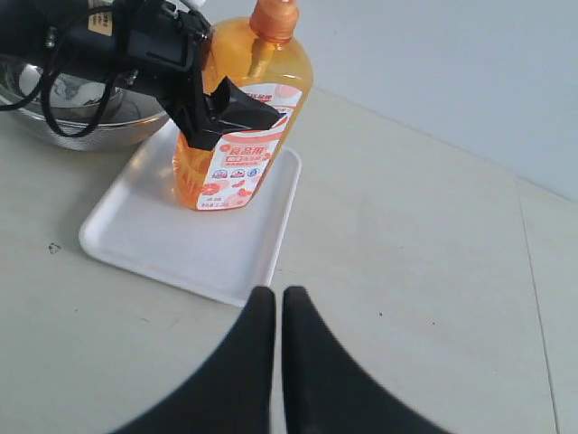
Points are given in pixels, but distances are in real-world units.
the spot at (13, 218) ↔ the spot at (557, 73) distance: 73.3 cm
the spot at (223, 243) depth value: 49.1 cm
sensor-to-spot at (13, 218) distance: 43.6 cm
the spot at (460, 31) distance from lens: 66.3 cm
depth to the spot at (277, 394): 10.7 cm
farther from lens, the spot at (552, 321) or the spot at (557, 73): The spot at (557, 73)
